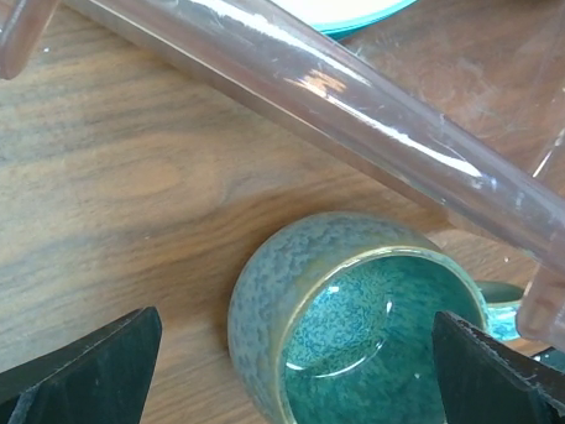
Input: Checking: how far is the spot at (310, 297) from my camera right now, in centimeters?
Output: 16.8 cm.
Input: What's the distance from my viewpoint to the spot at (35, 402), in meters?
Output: I'd say 0.084 m.
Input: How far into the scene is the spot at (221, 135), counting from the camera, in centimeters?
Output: Depth: 23.9 cm.
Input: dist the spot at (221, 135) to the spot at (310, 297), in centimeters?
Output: Straight line: 10.6 cm.
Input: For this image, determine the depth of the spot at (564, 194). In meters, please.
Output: Depth: 0.297 m.
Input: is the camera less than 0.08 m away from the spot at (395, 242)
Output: no
